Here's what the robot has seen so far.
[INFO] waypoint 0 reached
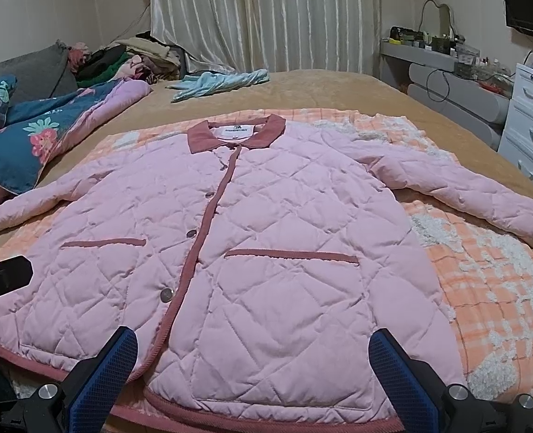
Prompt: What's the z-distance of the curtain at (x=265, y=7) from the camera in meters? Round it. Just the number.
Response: 2.2

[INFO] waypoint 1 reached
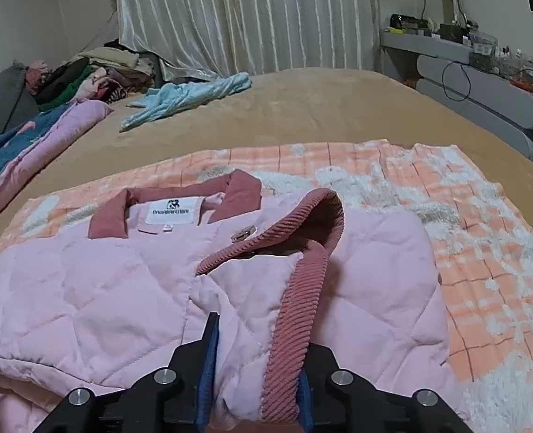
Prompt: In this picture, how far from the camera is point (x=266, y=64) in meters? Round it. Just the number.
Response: 2.3

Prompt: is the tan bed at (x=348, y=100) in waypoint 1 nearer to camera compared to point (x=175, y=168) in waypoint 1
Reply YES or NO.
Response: NO

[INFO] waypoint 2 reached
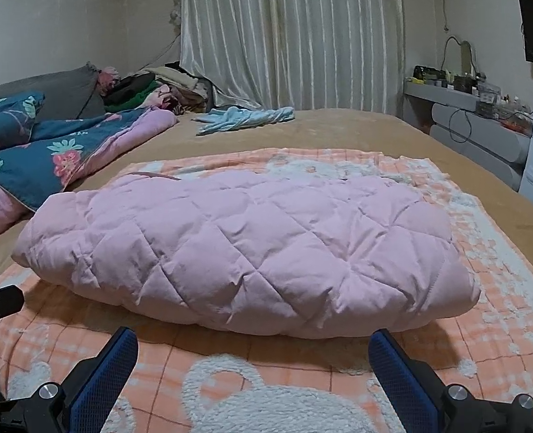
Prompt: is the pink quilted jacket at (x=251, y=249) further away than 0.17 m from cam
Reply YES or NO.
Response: YES

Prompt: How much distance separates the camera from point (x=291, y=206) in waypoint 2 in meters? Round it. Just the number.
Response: 0.3

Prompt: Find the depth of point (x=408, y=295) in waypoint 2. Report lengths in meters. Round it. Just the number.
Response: 0.2

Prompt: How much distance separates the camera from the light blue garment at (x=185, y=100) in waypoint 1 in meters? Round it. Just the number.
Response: 0.9

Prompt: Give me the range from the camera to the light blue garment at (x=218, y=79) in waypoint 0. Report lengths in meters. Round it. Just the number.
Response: 1.3

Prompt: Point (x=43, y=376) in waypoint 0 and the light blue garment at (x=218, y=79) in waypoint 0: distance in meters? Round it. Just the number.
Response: 1.4

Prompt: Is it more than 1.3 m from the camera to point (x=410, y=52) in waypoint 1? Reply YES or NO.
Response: YES

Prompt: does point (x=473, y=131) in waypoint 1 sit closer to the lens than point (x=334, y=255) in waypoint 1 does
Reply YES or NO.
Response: NO

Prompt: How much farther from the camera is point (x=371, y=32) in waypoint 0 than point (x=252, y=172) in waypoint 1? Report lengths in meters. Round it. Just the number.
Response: 1.9

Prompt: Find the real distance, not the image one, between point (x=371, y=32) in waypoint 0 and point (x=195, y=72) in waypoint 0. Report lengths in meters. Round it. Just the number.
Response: 1.8

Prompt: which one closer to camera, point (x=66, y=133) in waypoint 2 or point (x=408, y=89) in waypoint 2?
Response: point (x=66, y=133) in waypoint 2

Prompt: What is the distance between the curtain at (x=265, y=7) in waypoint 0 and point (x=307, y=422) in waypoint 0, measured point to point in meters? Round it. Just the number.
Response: 3.0

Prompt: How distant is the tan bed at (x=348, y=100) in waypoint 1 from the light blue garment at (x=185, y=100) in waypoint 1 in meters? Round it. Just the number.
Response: 0.5

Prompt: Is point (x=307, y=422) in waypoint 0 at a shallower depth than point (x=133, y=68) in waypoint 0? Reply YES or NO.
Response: YES

